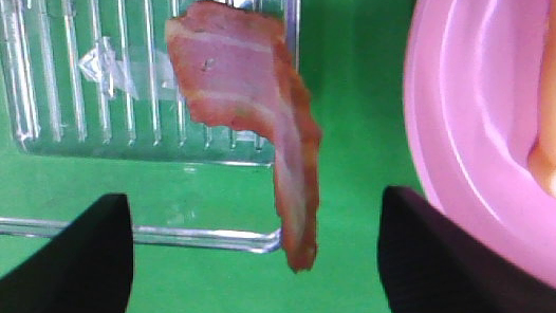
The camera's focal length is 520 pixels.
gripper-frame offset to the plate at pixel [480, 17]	Right: 8 centimeters; up: 3 centimeters; forward: 8 centimeters.
